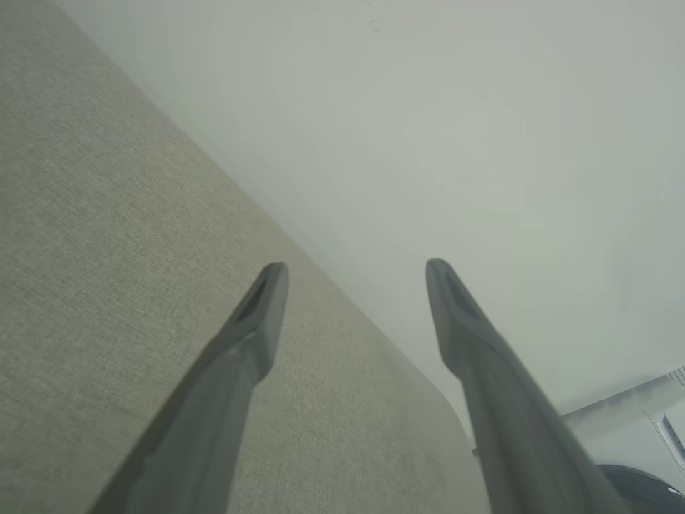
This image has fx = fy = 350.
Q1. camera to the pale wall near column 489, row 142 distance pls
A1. Roughly 59.4 centimetres.

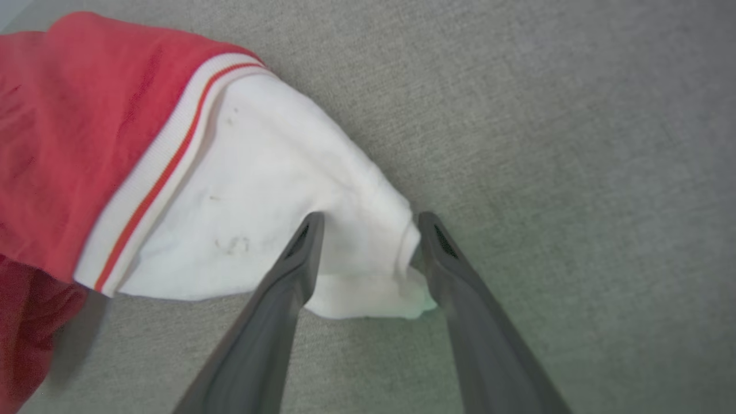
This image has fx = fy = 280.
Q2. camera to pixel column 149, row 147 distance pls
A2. Roughly 10.6 centimetres.

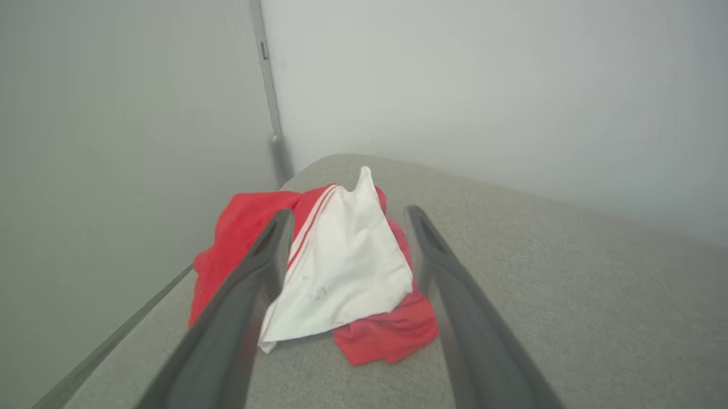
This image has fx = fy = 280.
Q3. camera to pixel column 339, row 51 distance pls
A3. Roughly 58.2 centimetres.

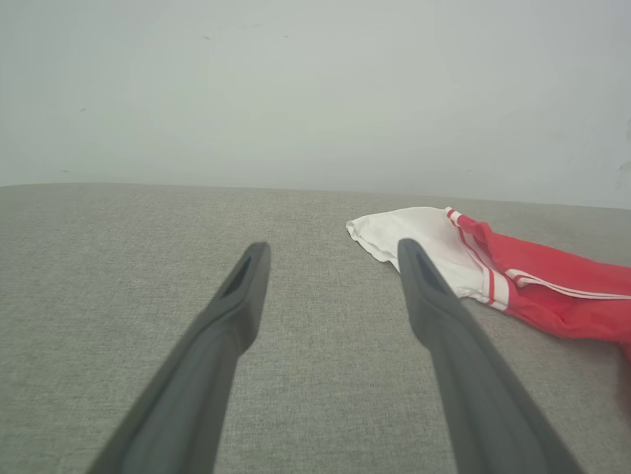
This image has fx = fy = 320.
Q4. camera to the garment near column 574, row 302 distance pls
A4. Roughly 22.3 centimetres.

